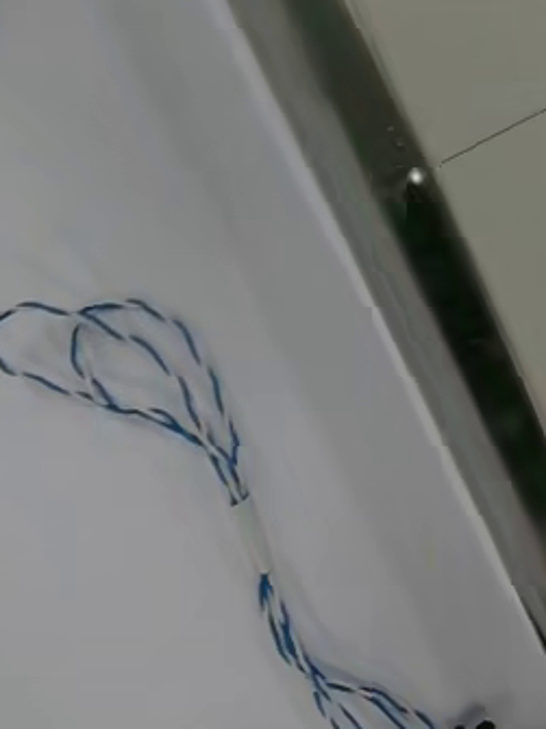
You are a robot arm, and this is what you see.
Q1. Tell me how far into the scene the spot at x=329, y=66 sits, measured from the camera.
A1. 16.6 cm

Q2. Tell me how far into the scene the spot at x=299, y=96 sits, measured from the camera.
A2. 18.9 cm

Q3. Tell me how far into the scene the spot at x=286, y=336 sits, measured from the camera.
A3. 20.3 cm

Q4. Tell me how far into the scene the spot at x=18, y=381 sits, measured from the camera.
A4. 21.6 cm

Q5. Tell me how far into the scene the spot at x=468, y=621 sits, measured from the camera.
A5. 20.7 cm

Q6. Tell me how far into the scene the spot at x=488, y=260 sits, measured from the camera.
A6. 19.6 cm

